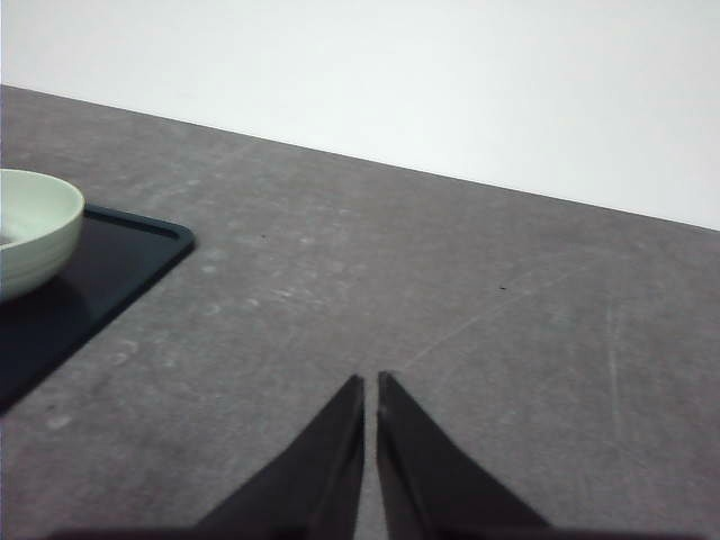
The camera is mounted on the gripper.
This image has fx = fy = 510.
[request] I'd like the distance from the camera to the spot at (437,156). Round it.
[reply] 71 centimetres
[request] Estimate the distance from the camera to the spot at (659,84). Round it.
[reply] 62 centimetres
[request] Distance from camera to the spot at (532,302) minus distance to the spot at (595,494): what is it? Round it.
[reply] 17 centimetres
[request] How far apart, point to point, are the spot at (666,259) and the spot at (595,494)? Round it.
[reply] 40 centimetres
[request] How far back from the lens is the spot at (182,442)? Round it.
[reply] 26 centimetres
